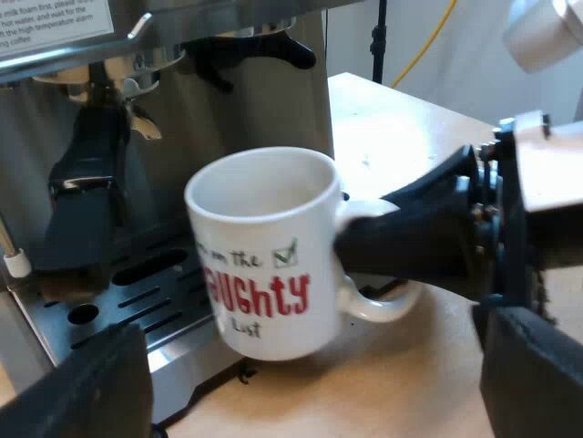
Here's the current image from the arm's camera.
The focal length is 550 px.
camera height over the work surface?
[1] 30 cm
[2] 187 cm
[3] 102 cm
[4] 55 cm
[1]

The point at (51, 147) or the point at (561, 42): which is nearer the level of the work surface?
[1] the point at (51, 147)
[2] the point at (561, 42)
[1]

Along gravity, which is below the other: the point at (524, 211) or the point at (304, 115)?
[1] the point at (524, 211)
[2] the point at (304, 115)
[2]

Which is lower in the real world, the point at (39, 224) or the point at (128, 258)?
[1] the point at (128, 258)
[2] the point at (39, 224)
[1]

